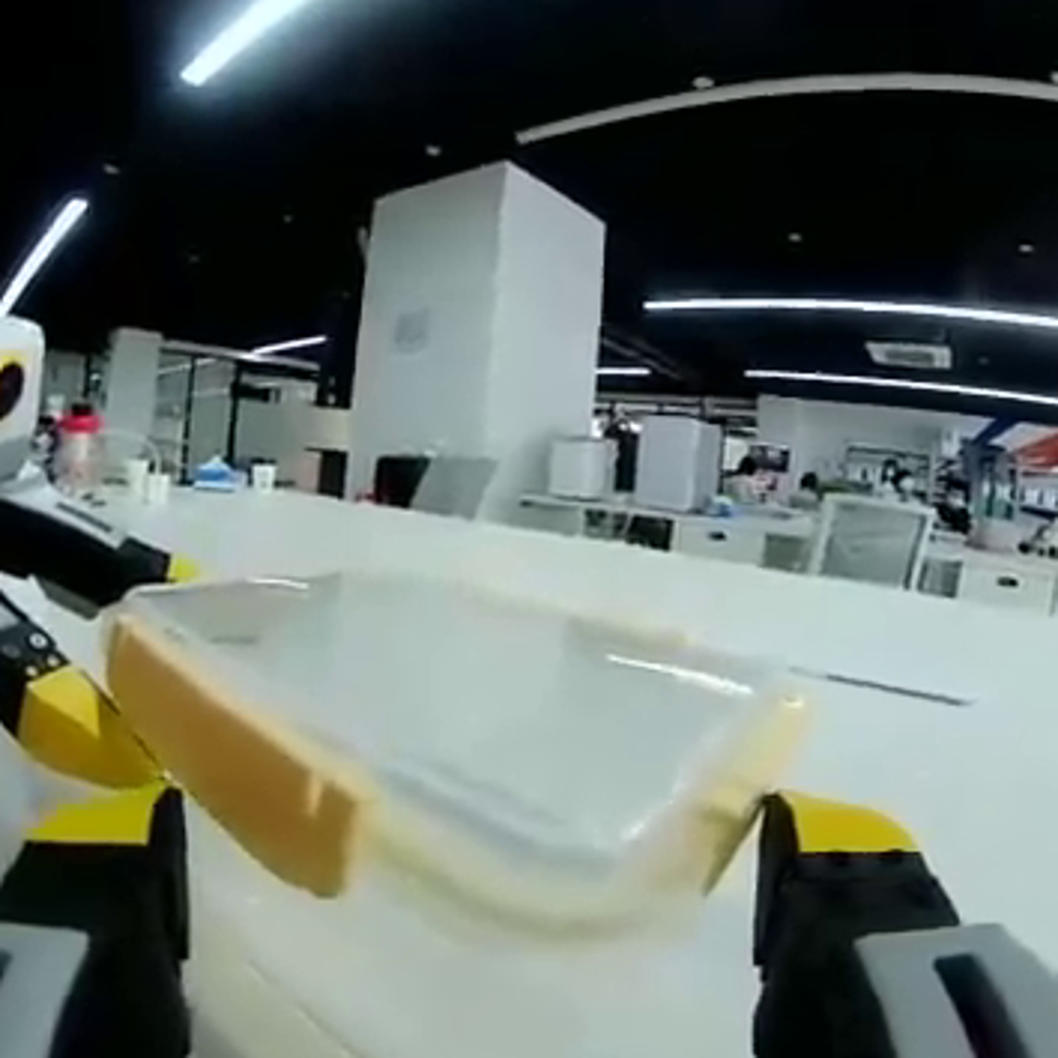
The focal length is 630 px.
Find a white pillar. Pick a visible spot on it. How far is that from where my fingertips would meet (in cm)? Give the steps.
Where the fingertips would meet: pixel (522, 785), depth ≈ 12.8 cm
White pillar: pixel (476, 354), depth ≈ 321.9 cm
Ahead = object depth − fingertip depth = 321.9 − 12.8 = 309.1 cm
Right of the fingertips ≈ 2.2 cm
Down from the fingertips ≈ -96.4 cm
Distance = √(ahead² + right² + down²) = √(309.1² + 2.2² + (-96.4)²) = 323.8 cm
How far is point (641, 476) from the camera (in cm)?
274.3
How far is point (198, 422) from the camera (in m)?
5.522
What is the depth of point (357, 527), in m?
1.159
